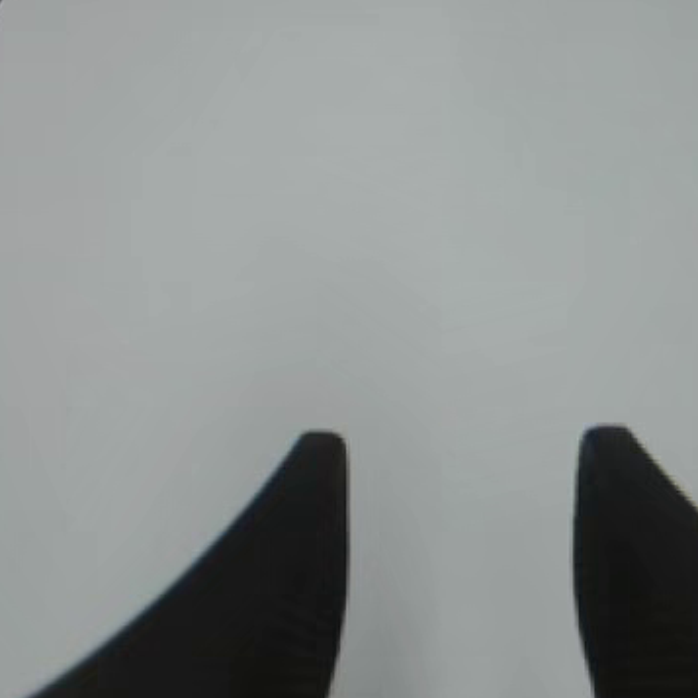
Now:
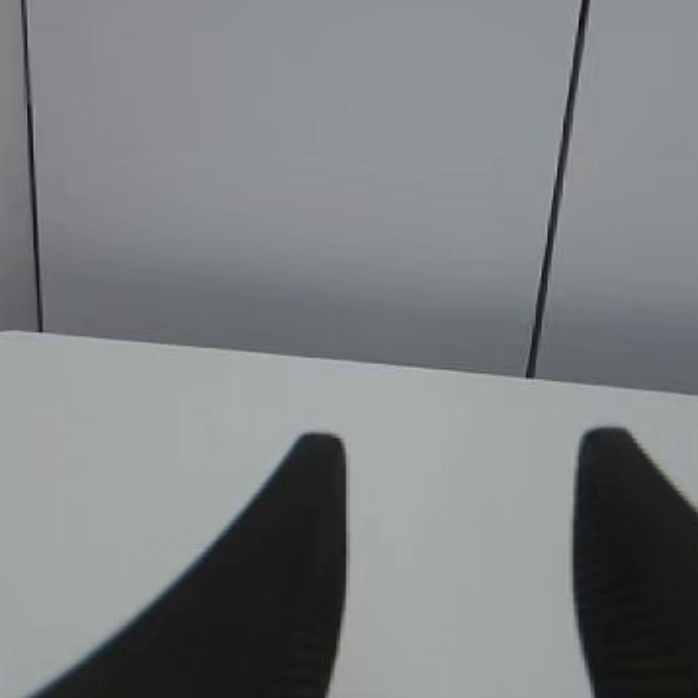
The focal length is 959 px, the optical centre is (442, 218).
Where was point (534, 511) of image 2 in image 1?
[540, 66]
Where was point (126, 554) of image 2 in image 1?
[202, 125]
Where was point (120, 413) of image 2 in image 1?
[170, 17]
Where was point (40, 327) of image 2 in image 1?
out of view
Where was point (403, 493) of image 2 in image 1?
[426, 62]
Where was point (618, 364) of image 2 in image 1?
out of view
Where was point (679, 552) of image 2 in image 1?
on the gripper
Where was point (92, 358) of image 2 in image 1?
out of view
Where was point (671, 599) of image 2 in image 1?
on the gripper
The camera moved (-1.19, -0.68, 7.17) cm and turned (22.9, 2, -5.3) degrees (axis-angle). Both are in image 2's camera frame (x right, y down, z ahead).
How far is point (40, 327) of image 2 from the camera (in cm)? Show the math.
Same point in image 1: out of view, so can't triangulate
Depth ≈ 73.3 cm
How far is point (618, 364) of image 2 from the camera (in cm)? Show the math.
Same point in image 1: out of view, so can't triangulate
Depth ≈ 74.0 cm
